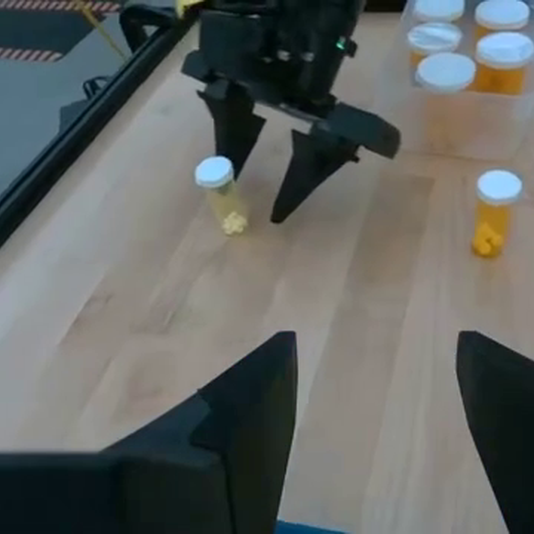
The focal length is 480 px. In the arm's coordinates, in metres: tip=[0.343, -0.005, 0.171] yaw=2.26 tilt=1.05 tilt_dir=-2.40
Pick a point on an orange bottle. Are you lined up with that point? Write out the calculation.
Orange bottle: pixel (494, 211)
Spot straight below the gripper: (388, 530)
Offset right in the image: about 0.079 m
Offset up in the image: about 0.170 m
Image right, in the arm's axes = (cos(yaw), sin(yaw)) = (cos(2.26), sin(2.26)) = (-0.636, 0.772)
Image up, in the arm's axes = (-sin(yaw), cos(yaw)) = (-0.772, -0.636)
Move = offset right * image right + offset up * image up = 0.079 * (-0.636, 0.772) + 0.170 * (-0.772, -0.636) = (-0.181, -0.047) m
New position = tip + move = (0.343, -0.005) + (-0.181, -0.047) = (0.162, -0.052) m
Length of the move = sqrt((-0.181)^2 + (-0.047)^2) = 0.187 m
Lined up (within 0.02 m)? 0.187 >= 0.02, so no
